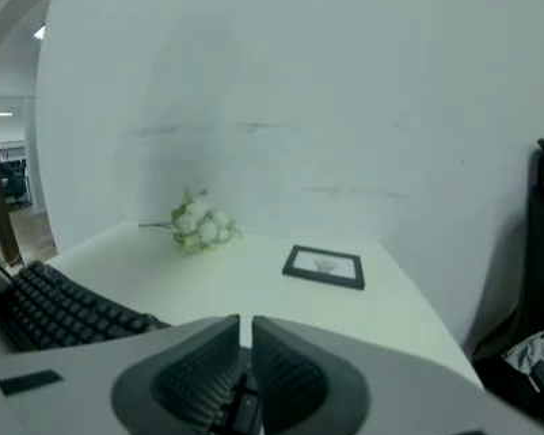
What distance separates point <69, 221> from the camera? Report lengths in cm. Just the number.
62.4
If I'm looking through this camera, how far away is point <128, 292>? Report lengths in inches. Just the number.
11.5
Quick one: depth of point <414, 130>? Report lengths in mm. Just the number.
449
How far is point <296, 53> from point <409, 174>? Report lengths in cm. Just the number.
41.2
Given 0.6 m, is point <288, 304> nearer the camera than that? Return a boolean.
True
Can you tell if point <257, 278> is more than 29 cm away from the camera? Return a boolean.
True
